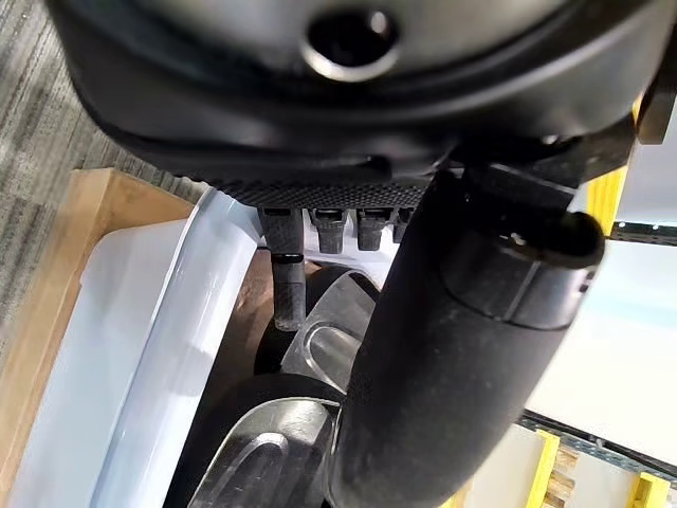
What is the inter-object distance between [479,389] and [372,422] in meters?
0.032

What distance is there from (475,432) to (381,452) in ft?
0.089

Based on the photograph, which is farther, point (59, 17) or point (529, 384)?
point (529, 384)

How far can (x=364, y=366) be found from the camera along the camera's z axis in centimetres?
8.8

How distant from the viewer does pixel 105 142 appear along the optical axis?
45.1 cm

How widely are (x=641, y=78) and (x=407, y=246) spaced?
1.78 inches

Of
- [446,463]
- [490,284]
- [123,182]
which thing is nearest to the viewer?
[490,284]

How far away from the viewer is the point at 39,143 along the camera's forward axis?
405mm

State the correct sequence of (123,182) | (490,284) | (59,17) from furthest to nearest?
(123,182) > (490,284) > (59,17)

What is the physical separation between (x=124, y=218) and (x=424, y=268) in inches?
16.63

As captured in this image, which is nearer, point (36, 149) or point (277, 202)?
point (277, 202)

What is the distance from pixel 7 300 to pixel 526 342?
0.595m

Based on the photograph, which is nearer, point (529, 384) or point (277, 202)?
point (529, 384)

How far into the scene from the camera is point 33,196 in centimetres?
40.8

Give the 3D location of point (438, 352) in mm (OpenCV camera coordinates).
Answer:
(19, 20, 73)

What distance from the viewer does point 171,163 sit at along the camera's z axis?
0.208ft

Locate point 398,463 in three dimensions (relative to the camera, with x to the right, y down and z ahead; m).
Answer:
(0.012, 0.054, 0.089)

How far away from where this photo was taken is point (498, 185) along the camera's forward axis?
0.061 meters

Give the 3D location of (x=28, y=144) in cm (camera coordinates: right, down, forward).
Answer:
(-41.4, -15.4, 39.7)

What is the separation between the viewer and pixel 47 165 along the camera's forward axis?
1.354 feet

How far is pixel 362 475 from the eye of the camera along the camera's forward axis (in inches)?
3.73

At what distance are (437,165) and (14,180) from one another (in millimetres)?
560

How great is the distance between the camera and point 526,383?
7.4 cm
